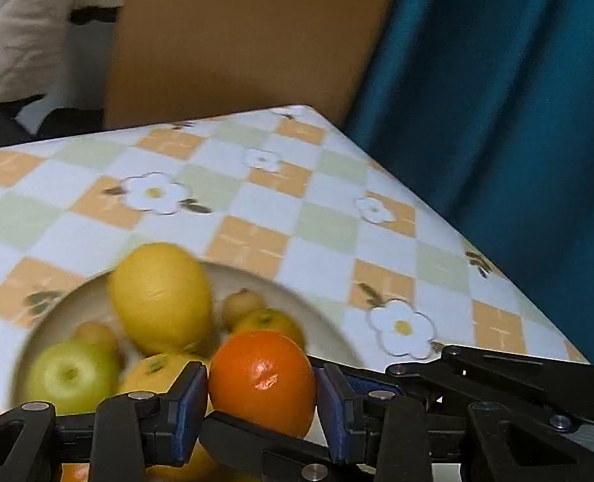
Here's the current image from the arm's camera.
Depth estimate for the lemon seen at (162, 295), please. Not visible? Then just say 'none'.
23.3 centimeters
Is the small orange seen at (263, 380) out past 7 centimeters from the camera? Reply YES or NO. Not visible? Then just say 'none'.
YES
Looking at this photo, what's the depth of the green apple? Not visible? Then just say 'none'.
18.9 centimeters
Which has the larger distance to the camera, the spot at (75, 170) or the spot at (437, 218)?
the spot at (437, 218)
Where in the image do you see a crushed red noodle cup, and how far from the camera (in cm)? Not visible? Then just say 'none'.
none
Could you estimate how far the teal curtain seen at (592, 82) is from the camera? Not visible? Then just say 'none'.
41.1 centimeters
